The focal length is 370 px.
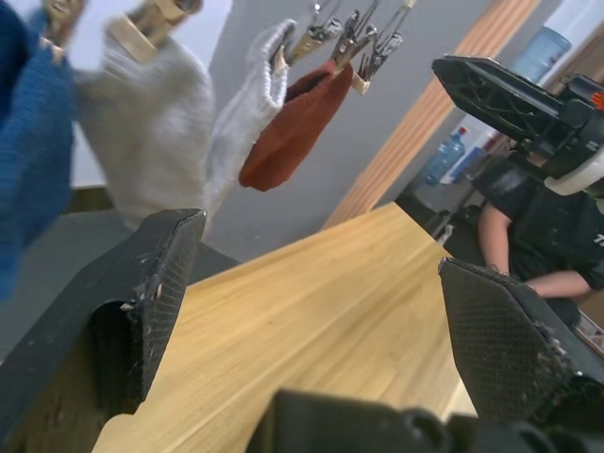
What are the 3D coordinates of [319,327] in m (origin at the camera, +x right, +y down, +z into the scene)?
(0.020, 0.105, 0.386)

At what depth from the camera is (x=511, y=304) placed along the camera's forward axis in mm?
73

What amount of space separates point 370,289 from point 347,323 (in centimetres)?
7.9

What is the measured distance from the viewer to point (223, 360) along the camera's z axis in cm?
31.5

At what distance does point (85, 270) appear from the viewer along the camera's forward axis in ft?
0.217

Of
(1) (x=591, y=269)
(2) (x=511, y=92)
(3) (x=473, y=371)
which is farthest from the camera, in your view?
(1) (x=591, y=269)

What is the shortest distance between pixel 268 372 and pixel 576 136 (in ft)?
0.916

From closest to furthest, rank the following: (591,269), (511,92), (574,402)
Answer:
(574,402)
(511,92)
(591,269)

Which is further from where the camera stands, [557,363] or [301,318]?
[301,318]

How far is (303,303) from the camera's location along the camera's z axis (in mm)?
409

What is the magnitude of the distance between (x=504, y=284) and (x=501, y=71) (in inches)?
6.77

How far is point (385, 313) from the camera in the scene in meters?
0.441

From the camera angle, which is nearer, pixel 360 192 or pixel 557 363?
pixel 557 363

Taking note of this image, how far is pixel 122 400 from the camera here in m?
0.067

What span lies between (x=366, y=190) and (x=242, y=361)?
0.361 m

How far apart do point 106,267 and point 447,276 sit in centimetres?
8.3

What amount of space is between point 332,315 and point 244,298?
10.0 centimetres

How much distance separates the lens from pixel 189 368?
0.296 meters

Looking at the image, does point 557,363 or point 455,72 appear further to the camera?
point 455,72

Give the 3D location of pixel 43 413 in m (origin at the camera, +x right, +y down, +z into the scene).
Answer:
(-0.034, 0.025, 0.049)

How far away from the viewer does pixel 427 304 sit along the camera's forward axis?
48.8 centimetres

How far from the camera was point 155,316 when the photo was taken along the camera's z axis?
0.216ft

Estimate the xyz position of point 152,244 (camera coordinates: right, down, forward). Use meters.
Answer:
(-0.029, 0.003, 0.072)
